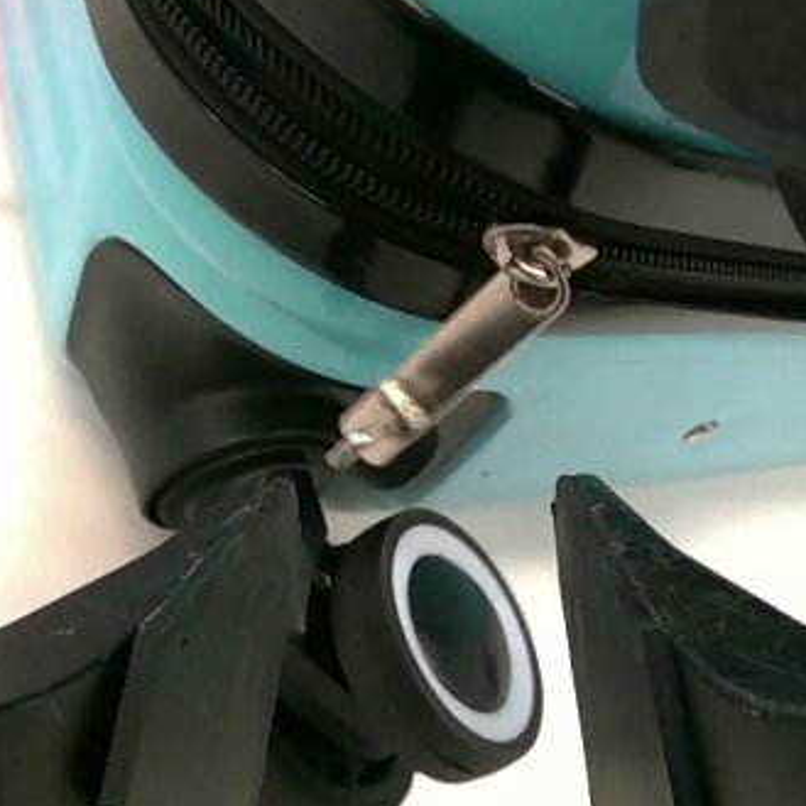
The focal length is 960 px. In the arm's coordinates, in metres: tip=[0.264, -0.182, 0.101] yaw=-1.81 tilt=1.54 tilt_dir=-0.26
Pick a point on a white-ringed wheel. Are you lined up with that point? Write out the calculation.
White-ringed wheel: pixel (459, 635)
Going straight down, the gripper lands at: (349, 575)
Gap right in the image ≈ 0.025 m
Gap up in the image ≈ -0.004 m
Image right, in the arm's axes = (cos(yaw), sin(yaw)) = (cos(-1.81), sin(-1.81)) = (-0.237, -0.972)
Image up, in the arm's axes = (-sin(yaw), cos(yaw)) = (0.972, -0.237)
Move = gap right · image right + gap up · image up = 0.025 · (-0.237, -0.972) + (-0.004) · (0.972, -0.237) = (-0.010, -0.023) m
Goal = tip + move = (0.264, -0.182) + (-0.010, -0.023) = (0.254, -0.205) m
Distance to move = √((-0.010)² + (-0.023)²) = 0.025 m
Lined up (within 0.02 m)? 0.025 ≥ 0.02, so no
